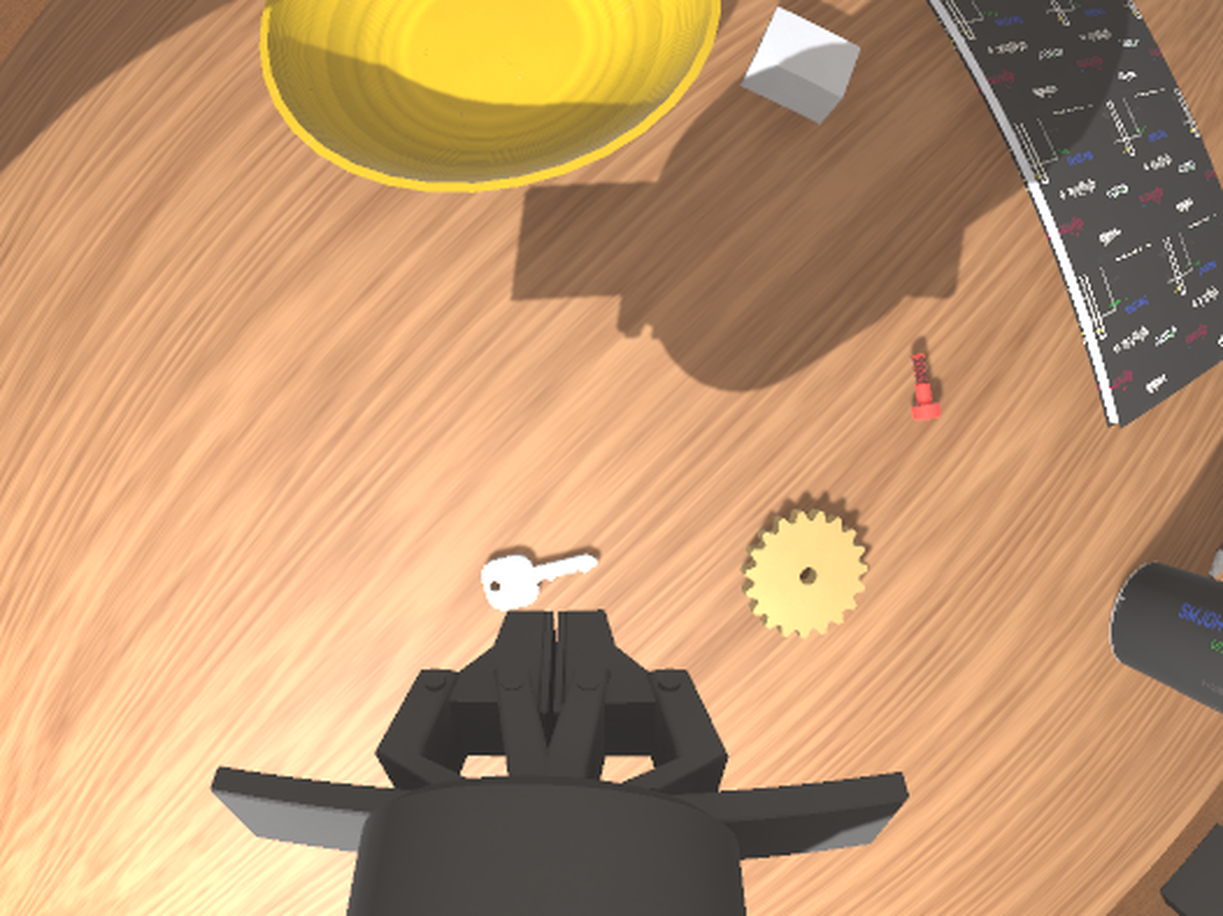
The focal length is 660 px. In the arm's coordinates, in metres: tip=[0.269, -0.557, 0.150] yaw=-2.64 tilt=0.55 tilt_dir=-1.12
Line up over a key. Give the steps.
Key: at (526, 577)
Where the gripper would land: (566, 553)
Gap right in the image ~ -0.015 m
Gap up in the image ~ -0.008 m
Image right, in the arm's axes = (cos(yaw), sin(yaw)) = (cos(-2.64), sin(-2.64)) = (-0.877, -0.481)
Image up, in the arm's axes = (-sin(yaw), cos(yaw)) = (0.481, -0.877)
Move = gap right * image right + gap up * image up = -0.015 * (-0.877, -0.481) + (-0.008) * (0.481, -0.877) = (0.009, 0.014) m
Goal = tip + move = (0.269, -0.557) + (0.009, 0.014) = (0.278, -0.543) m
Length of the move = sqrt(0.009**2 + 0.014**2) = 0.017 m
Lined up before moving (within 0.02 m)? 0.017 < 0.02, so yes
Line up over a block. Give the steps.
Block: at (800, 66)
Where the gripper would land: (566, 553)
Gap right in the image ~ 0.085 m
Gap up in the image ~ 0.174 m
Image right, in the arm's axes = (cos(yaw), sin(yaw)) = (cos(-2.64), sin(-2.64)) = (-0.877, -0.481)
Image up, in the arm's axes = (-sin(yaw), cos(yaw)) = (0.481, -0.877)
Move = gap right * image right + gap up * image up = 0.085 * (-0.877, -0.481) + 0.174 * (0.481, -0.877) = (0.009, -0.193) m
Goal = tip + move = (0.269, -0.557) + (0.009, -0.193) = (0.278, -0.750) m
Length of the move = sqrt(0.009**2 + (-0.193)**2) = 0.193 m
Lined up before moving (within 0.02 m)? 0.193 >= 0.02, so no
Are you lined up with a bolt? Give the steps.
Bolt: at (924, 394)
Where the gripper would land: (566, 553)
Gap right in the image ~ 0.133 m
Gap up in the image ~ 0.057 m
Image right, in the arm's axes = (cos(yaw), sin(yaw)) = (cos(-2.64), sin(-2.64)) = (-0.877, -0.481)
Image up, in the arm's axes = (-sin(yaw), cos(yaw)) = (0.481, -0.877)
Move = gap right * image right + gap up * image up = 0.133 * (-0.877, -0.481) + 0.057 * (0.481, -0.877) = (-0.089, -0.114) m
Goal = tip + move = (0.269, -0.557) + (-0.089, -0.114) = (0.180, -0.671) m
Length of the move = sqrt((-0.089)**2 + (-0.114)**2) = 0.145 m
Lined up (within 0.02 m)? 0.145 >= 0.02, so no
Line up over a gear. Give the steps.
Gear: at (784, 568)
Where the gripper would land: (566, 553)
Gap right in the image ~ 0.078 m
Gap up in the image ~ -0.006 m
Image right, in the arm's axes = (cos(yaw), sin(yaw)) = (cos(-2.64), sin(-2.64)) = (-0.877, -0.481)
Image up, in the arm's axes = (-sin(yaw), cos(yaw)) = (0.481, -0.877)
Move = gap right * image right + gap up * image up = 0.078 * (-0.877, -0.481) + (-0.006) * (0.481, -0.877) = (-0.071, -0.032) m
Goal = tip + move = (0.269, -0.557) + (-0.071, -0.032) = (0.198, -0.589) m
Length of the move = sqrt((-0.071)**2 + (-0.032)**2) = 0.078 m
Lined up before moving (within 0.02 m)? 0.078 >= 0.02, so no
